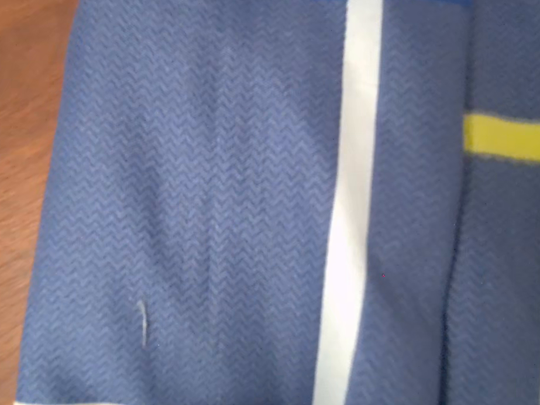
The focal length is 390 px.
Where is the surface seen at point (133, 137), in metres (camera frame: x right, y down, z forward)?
(-0.033, -0.014, 0.093)

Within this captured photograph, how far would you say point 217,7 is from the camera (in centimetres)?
9.8

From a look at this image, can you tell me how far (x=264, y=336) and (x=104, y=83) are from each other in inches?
2.69

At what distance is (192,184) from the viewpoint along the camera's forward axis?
0.093 m

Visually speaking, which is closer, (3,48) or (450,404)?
(450,404)

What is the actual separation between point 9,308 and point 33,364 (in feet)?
0.086

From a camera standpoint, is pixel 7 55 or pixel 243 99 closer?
pixel 243 99

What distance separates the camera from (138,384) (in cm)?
8.8

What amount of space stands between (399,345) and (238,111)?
0.199 ft

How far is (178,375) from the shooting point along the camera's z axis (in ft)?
0.290

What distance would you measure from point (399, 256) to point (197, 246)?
45 millimetres

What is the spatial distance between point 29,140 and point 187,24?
0.189 ft

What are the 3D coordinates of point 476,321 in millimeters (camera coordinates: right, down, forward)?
(45, 25, 89)

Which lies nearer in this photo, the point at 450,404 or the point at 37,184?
the point at 450,404

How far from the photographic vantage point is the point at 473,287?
0.296 feet

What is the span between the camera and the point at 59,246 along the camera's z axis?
0.090 meters

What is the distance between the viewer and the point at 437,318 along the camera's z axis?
88 mm

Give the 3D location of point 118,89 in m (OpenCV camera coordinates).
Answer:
(-0.037, -0.025, 0.094)

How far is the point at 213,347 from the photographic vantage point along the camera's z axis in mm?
89

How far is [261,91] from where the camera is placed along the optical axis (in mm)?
95
